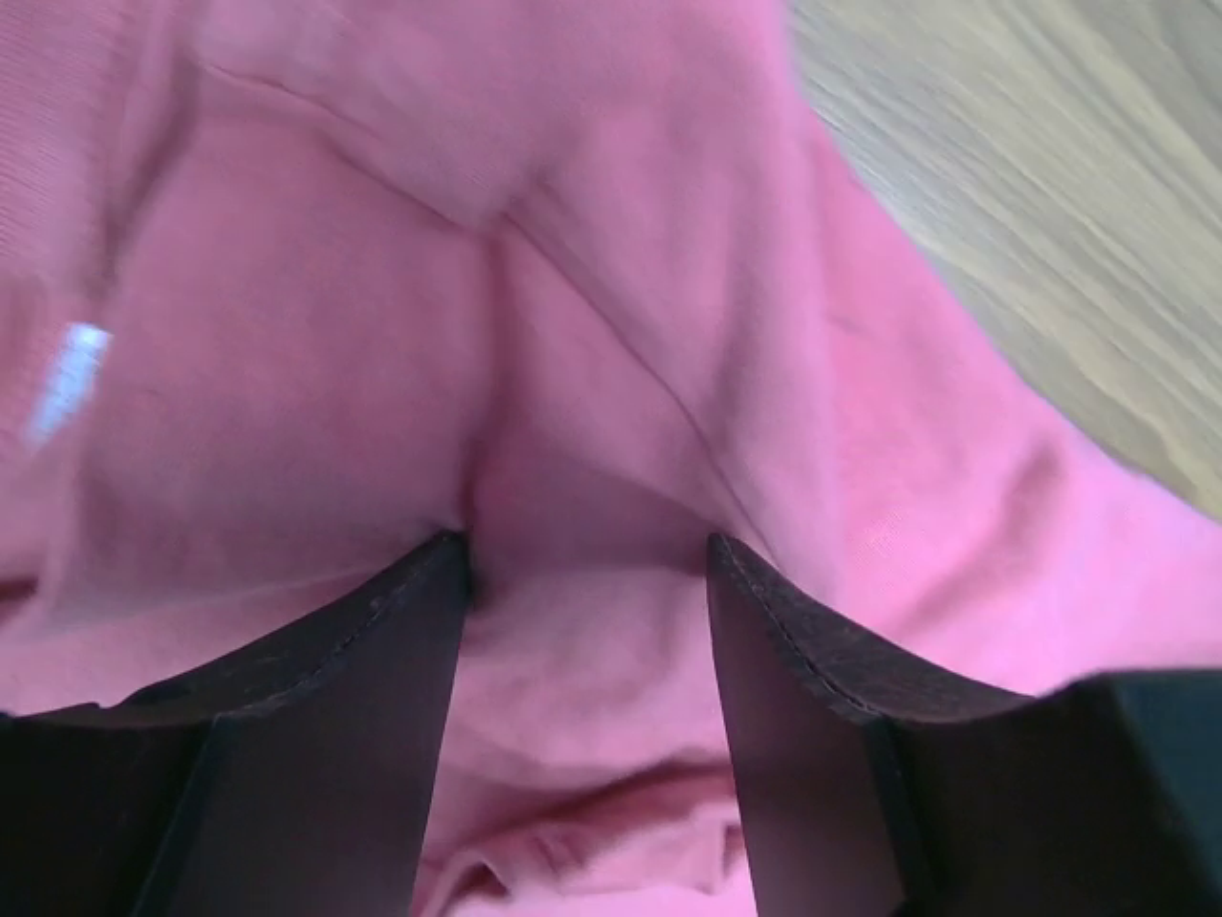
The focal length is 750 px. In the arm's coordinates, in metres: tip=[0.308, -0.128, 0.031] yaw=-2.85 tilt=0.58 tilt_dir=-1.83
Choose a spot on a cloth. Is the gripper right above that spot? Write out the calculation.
Cloth: at (531, 276)
Where the gripper would land: (586, 549)
Offset right in the image ≈ -0.008 m
Offset up in the image ≈ 0.054 m
Image right, in the arm's axes = (cos(yaw), sin(yaw)) = (cos(-2.85), sin(-2.85)) = (-0.958, -0.287)
Image up, in the arm's axes = (-sin(yaw), cos(yaw)) = (0.287, -0.958)
Move = offset right · image right + offset up · image up = -0.008 · (-0.958, -0.287) + 0.054 · (0.287, -0.958) = (0.023, -0.049) m
Goal = tip + move = (0.308, -0.128) + (0.023, -0.049) = (0.331, -0.177) m
Length of the move = √(0.023² + (-0.049)²) = 0.054 m
Lined up (within 0.02 m)? 0.054 ≥ 0.02, so no
